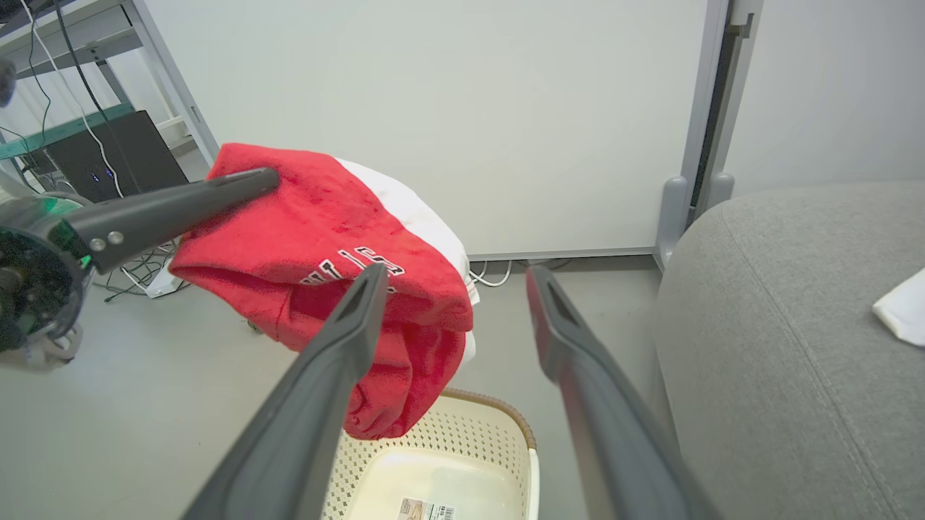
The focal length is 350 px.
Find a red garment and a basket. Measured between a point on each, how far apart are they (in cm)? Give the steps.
Red garment: at (277, 253), depth ≈ 14.5 cm
Basket: at (457, 466), depth ≈ 52.7 cm
Gap in the image plane ≈ 32.5 cm
Depth gap = 52.7 − 14.5 = 38.2 cm
Straight-line distance = √(gap in the image plane² + depth gap²) = √(32.5² + 38.2²) = 50.2 cm
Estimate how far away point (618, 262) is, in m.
0.860
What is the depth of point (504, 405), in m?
0.439
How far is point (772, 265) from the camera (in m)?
0.307
